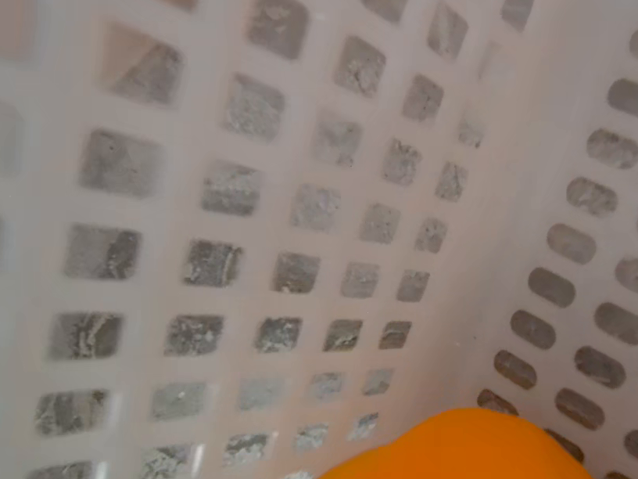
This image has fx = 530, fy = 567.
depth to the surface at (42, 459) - 3.1 in
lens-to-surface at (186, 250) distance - 3.1 in
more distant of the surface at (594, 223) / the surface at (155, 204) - The surface at (594, 223)
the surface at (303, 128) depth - 3.1 in
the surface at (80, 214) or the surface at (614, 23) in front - The surface at (80, 214)
